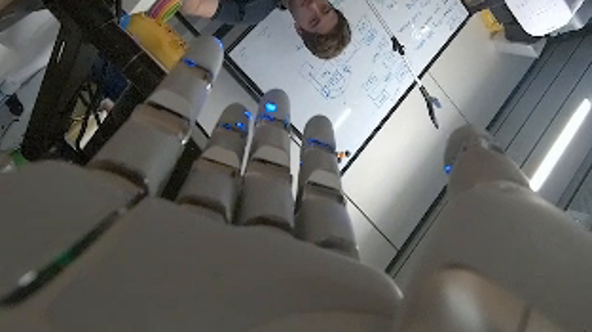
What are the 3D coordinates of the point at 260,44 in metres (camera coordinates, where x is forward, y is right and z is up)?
(1.951, -0.152, 0.525)

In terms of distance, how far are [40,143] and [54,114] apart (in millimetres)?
63

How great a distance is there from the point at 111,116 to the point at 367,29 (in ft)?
5.128

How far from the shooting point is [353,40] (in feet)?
6.761

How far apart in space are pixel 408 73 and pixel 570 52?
1.106 meters

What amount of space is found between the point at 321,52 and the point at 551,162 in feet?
3.785

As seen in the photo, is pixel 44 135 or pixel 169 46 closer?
pixel 44 135

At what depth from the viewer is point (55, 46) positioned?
1.676 ft

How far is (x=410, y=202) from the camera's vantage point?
244.9 centimetres

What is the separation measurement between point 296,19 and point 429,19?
939mm

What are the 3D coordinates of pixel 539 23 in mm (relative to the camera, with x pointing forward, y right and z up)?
(1880, 1202, 646)

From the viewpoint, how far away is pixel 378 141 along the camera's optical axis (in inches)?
92.23

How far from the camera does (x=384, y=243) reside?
7.996 feet

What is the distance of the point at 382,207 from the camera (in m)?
2.412

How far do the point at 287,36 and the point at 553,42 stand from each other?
5.939 ft

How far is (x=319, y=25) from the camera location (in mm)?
1578

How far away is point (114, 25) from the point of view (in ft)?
1.622

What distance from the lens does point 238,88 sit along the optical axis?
80.26 inches

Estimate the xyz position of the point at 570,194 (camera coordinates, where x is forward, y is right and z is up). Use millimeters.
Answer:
(1762, 1242, -120)
